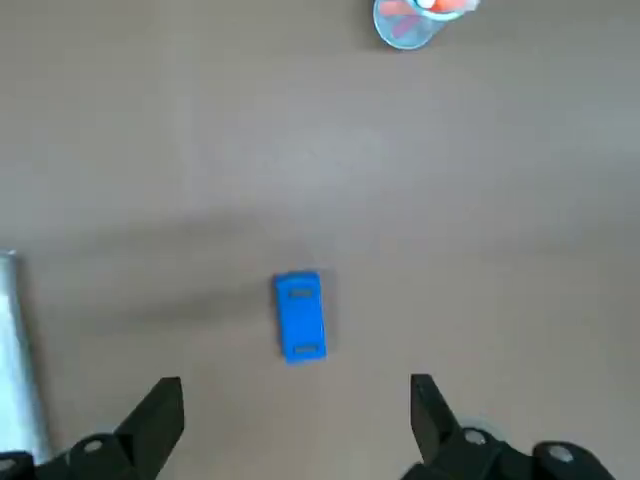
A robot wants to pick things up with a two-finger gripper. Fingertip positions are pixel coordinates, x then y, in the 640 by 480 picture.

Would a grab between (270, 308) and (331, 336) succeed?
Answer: Yes

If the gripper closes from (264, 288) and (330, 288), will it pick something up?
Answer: Yes

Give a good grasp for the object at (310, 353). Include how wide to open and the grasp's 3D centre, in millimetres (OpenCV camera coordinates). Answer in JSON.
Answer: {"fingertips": [[272, 318], [328, 310]], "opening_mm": 73, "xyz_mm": [-26, 94, 500]}

